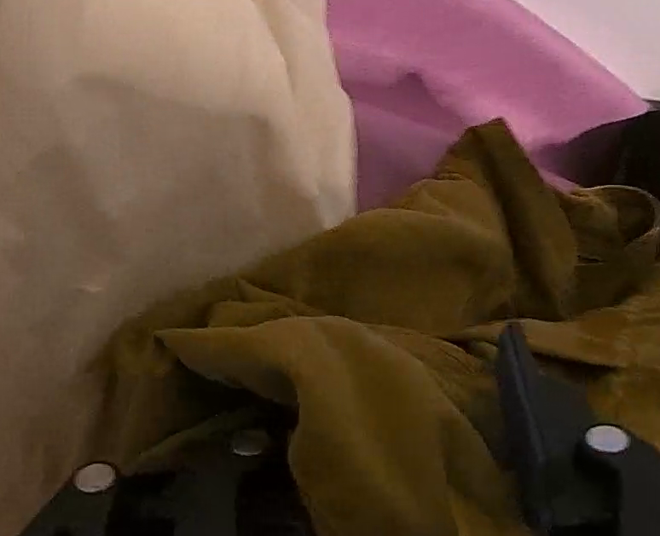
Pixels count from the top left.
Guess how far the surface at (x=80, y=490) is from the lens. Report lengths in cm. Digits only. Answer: 7.3
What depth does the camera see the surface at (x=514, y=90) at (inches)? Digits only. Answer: 11.6
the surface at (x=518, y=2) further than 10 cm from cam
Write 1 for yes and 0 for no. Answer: 1
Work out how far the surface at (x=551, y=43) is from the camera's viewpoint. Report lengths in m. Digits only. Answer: 0.262
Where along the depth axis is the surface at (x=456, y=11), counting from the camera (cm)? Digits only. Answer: 23.8
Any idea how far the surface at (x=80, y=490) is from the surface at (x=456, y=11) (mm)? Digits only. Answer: 256
